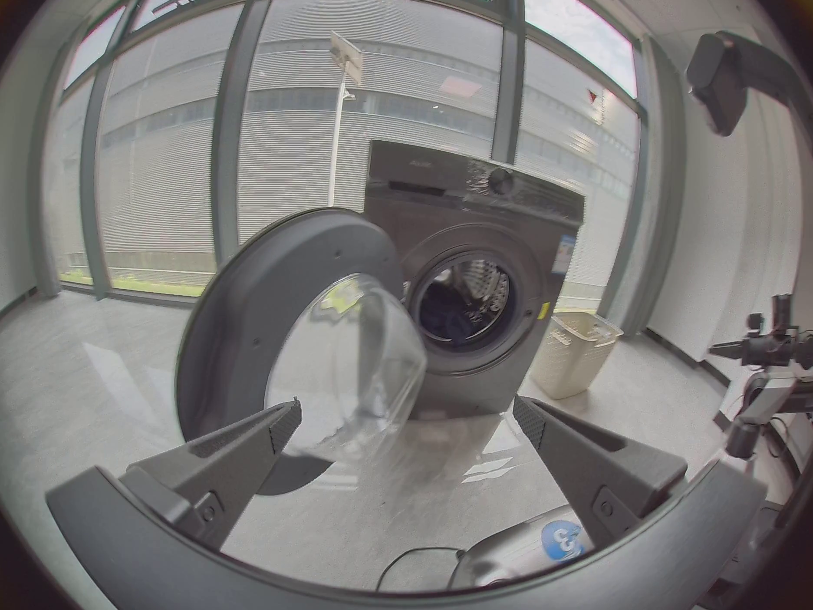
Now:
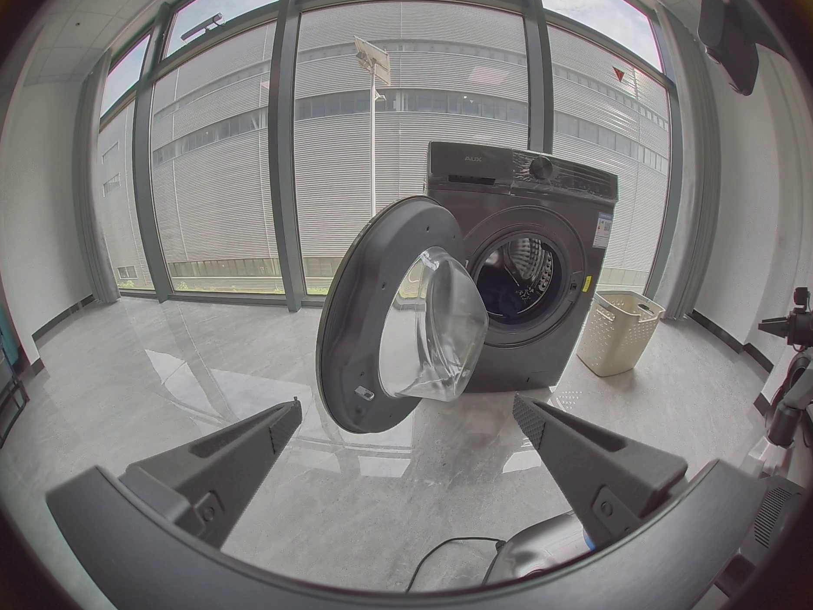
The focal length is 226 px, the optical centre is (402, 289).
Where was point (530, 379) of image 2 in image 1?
[479, 406]
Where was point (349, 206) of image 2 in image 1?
[305, 205]
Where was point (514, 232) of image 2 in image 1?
[466, 252]
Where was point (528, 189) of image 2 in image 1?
[483, 205]
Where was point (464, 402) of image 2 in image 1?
[406, 429]
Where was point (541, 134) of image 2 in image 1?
[505, 150]
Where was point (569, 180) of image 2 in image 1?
[532, 198]
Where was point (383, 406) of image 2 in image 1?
[286, 459]
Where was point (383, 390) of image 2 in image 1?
[283, 444]
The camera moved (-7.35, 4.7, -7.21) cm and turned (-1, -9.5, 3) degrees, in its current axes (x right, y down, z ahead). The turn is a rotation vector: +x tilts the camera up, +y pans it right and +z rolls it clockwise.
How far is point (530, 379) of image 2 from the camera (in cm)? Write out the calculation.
In image 1: (479, 406)
Lens distortion: too large to triangulate
Depth ~ 76.4 cm
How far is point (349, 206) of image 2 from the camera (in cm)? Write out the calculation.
In image 1: (305, 205)
Lens distortion: too large to triangulate
Depth ~ 126.6 cm
